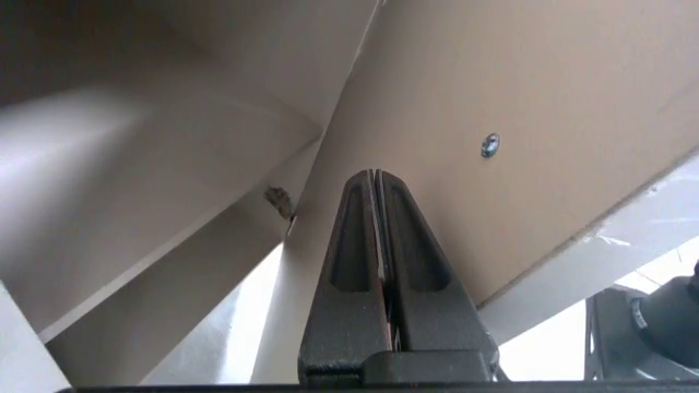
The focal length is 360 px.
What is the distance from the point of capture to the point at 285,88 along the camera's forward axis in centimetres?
48.0

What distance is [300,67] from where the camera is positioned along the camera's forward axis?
0.452 metres

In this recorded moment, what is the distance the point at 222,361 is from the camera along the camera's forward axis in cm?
62.5

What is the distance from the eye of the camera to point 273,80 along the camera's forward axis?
478 mm

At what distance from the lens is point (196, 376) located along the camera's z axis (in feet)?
1.963

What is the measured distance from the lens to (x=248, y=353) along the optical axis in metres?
0.648
